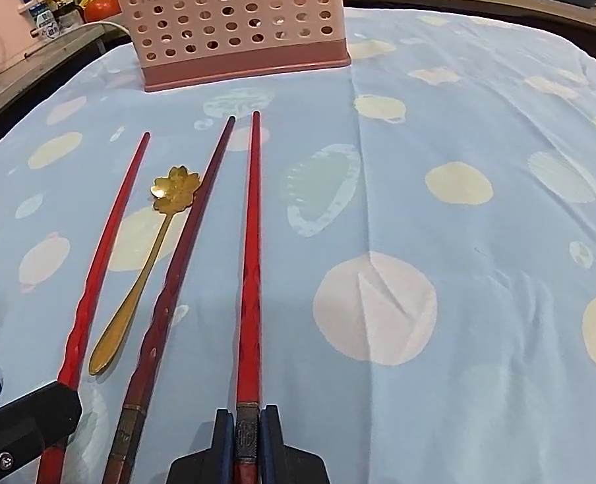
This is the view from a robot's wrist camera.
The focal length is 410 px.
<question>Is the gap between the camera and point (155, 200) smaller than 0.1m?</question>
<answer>no</answer>
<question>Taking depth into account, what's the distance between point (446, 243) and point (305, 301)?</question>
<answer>roughly 0.064m</answer>
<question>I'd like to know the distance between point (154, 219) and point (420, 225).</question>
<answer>roughly 0.127m</answer>
